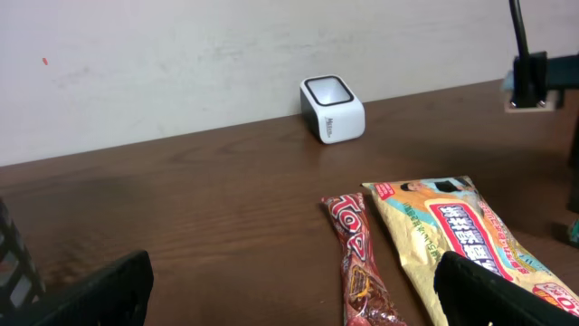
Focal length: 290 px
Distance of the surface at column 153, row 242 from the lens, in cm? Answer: It's about 35 cm away.
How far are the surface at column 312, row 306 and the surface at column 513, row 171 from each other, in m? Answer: Just about 0.36 m.
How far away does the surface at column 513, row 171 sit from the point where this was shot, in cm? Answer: It's 42 cm away.
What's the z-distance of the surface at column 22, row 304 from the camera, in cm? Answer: Somewhere near 21 cm.
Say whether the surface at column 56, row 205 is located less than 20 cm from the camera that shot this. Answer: no
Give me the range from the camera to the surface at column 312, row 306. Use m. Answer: About 0.26 m.
